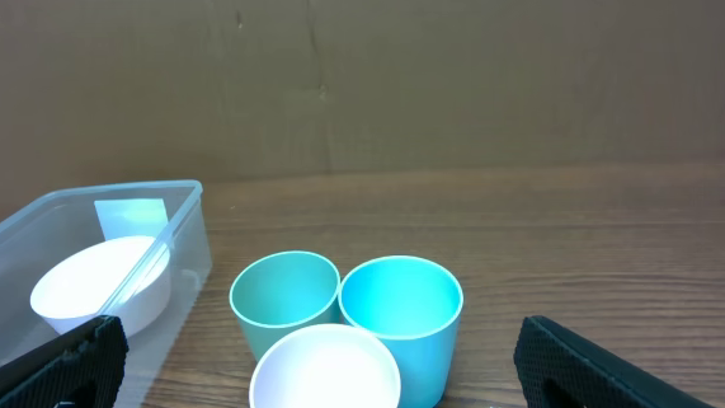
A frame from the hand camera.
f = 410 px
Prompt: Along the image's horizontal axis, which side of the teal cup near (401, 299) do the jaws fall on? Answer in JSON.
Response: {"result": "left"}

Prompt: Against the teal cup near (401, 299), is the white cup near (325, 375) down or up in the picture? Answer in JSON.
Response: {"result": "down"}

